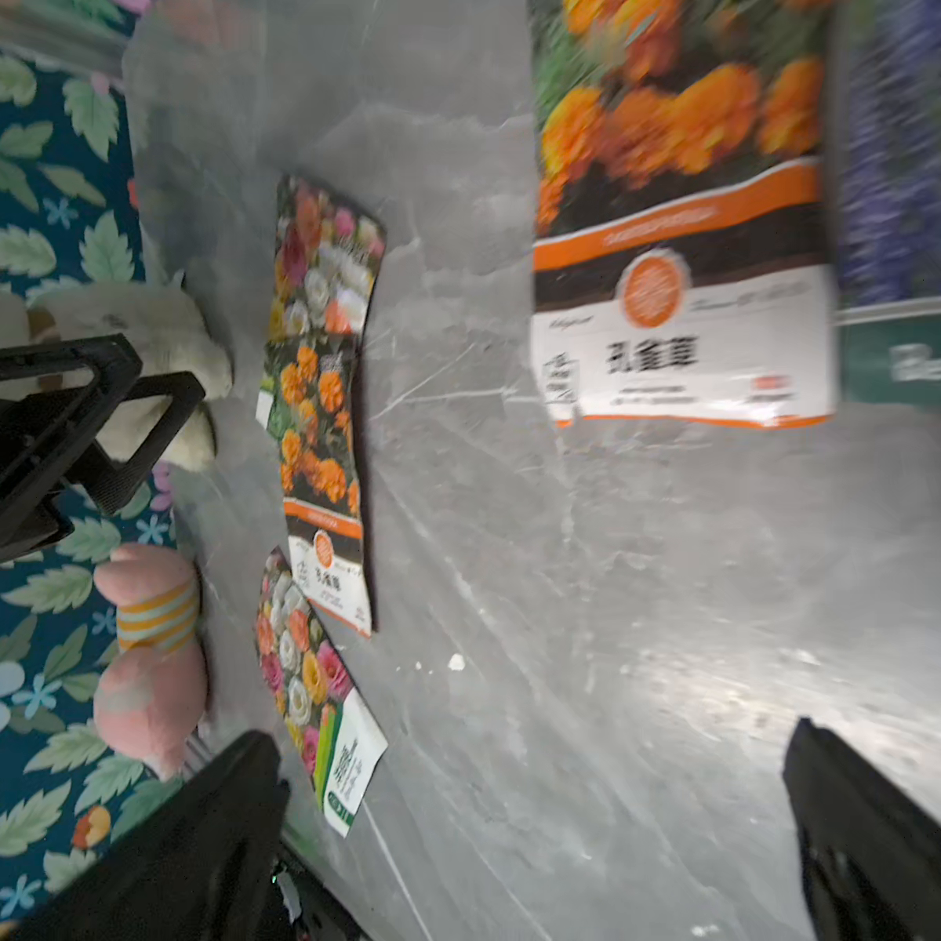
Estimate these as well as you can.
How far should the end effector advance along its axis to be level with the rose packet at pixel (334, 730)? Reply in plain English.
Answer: Along where the gripper points, the separation between its tips and the rose packet at pixel (334, 730) is 0.197 m.
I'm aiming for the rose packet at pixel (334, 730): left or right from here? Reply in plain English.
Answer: In the photo, the rose packet at pixel (334, 730) is found to the left of the gripper.
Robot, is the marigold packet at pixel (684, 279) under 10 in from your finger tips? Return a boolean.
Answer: true
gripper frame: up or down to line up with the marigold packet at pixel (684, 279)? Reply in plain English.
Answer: In the gripper frame, pointing straight at the marigold packet at pixel (684, 279) requires the gripper to move up.
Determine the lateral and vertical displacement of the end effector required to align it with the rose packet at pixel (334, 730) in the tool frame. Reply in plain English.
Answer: The alignment correction needed for the rose packet at pixel (334, 730) in the tool frame is 0.135 m to the left and 0.244 m down.
